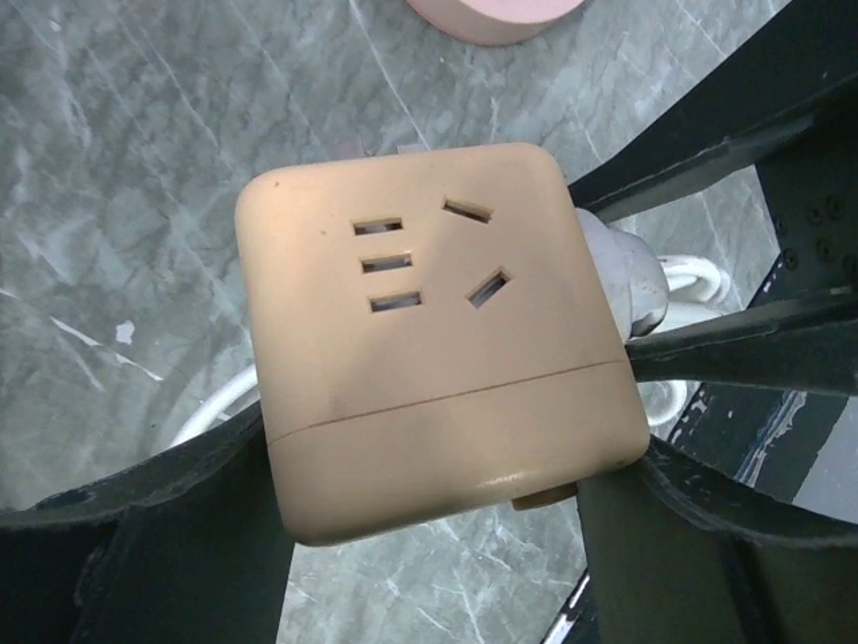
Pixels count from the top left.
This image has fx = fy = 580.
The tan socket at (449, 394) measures 5.3 centimeters across.
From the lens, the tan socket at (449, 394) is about 8.3 centimeters away.
